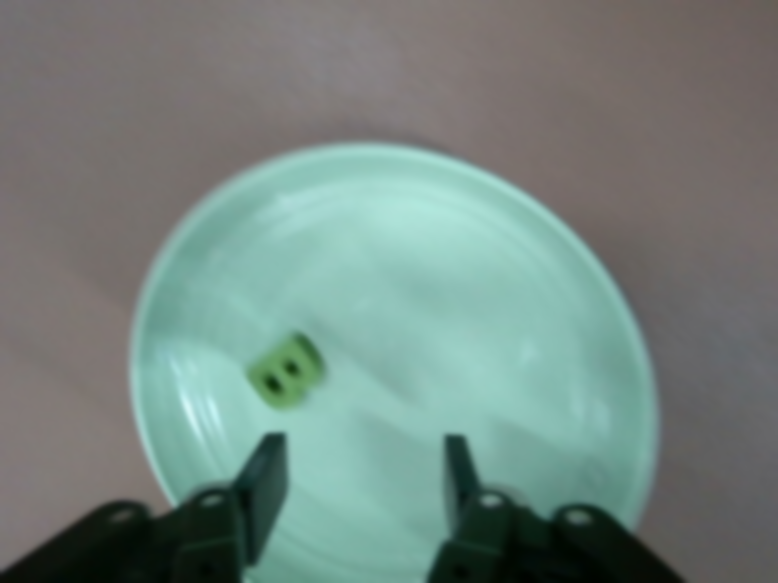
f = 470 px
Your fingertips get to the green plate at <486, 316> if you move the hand 4.6 centimetres to the right, 5.3 centimetres up and 2.1 centimetres forward.
